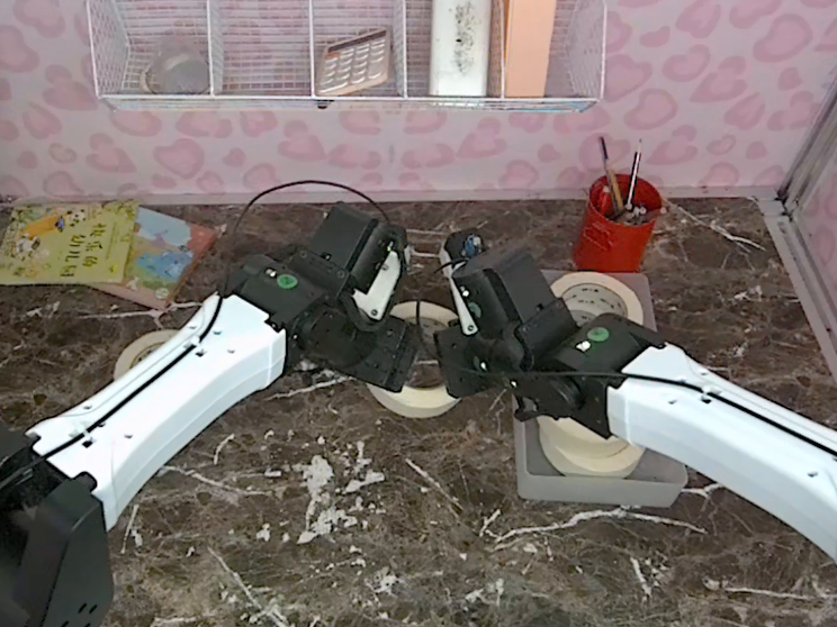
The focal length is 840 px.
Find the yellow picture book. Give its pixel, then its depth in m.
(46, 243), 1.182 m
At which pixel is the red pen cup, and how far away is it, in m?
(617, 225), 1.059 m
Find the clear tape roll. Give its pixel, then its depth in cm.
(165, 74), 95.0 cm
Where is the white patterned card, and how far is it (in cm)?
(460, 64), 95.4 cm
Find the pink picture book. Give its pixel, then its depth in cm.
(169, 250), 115.9 cm
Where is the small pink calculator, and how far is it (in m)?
(358, 63), 0.958 m
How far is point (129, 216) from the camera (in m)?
1.205
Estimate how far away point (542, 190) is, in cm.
127.1
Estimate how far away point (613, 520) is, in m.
0.923
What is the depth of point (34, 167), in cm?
123.7
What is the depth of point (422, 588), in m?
0.874
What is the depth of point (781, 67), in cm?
111.3
